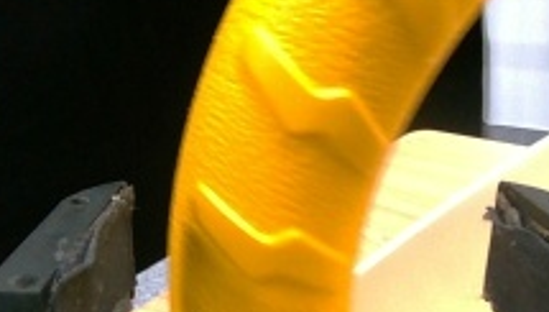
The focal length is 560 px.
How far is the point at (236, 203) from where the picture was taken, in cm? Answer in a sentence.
The point at (236, 203) lies at roughly 8.9 centimetres from the camera.

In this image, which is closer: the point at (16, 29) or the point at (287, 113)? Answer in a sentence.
The point at (16, 29) and the point at (287, 113) differ in depth, and the closer of them is the point at (287, 113).

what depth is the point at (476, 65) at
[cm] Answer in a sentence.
In camera coordinates, the point at (476, 65) has a depth of 163.6 centimetres.

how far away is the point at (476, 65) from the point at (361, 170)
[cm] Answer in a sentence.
Measured in 3D, the distance from the point at (361, 170) to the point at (476, 65) is 166.9 centimetres.

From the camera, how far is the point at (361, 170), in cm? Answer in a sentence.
The distance from the camera to the point at (361, 170) is 9.0 centimetres.

